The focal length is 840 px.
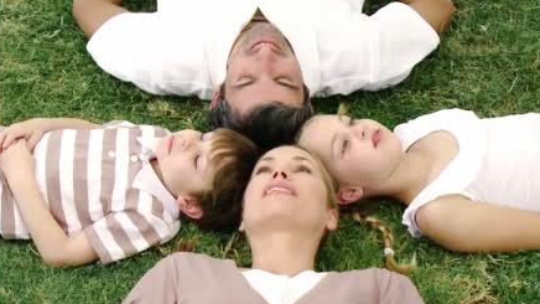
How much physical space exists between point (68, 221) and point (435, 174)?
140cm

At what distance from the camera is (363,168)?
308 centimetres

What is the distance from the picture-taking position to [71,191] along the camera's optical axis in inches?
125

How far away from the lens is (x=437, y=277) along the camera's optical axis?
308 cm

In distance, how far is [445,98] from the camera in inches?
145

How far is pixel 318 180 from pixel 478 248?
2.25ft

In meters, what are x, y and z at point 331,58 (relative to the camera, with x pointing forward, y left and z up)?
(3.53, -0.26, 0.39)

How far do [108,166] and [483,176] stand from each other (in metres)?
1.42

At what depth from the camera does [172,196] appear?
318cm

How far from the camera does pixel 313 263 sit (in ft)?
10.0

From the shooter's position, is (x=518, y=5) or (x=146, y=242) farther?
(x=518, y=5)

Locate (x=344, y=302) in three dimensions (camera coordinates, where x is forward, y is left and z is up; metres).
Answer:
(2.64, -0.24, -0.47)

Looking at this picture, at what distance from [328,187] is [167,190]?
2.08 feet

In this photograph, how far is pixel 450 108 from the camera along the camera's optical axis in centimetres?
365

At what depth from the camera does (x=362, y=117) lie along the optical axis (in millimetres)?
3628

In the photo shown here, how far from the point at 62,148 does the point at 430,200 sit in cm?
141

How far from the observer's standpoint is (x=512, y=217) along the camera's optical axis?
305 cm

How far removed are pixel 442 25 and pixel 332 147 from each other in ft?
3.45

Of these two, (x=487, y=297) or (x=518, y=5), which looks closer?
(x=487, y=297)

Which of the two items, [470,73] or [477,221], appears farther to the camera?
[470,73]

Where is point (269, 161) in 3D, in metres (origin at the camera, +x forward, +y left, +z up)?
(2.93, 0.00, -0.03)
